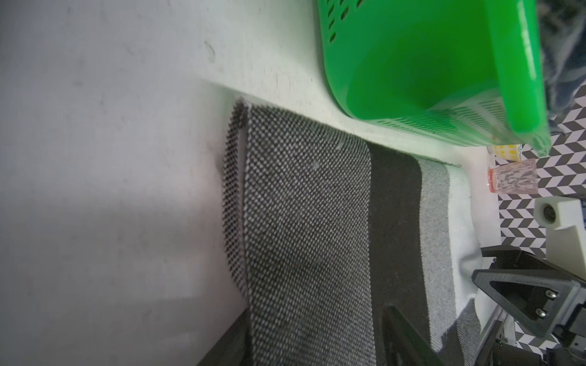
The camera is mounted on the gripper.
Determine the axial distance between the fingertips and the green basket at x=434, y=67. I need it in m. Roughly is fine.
0.05 m along the approach axis.
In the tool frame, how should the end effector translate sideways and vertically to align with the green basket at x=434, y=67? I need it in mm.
It's 61 mm right and 92 mm up.
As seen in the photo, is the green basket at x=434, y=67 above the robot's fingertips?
Yes.
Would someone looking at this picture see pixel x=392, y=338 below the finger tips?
Yes.
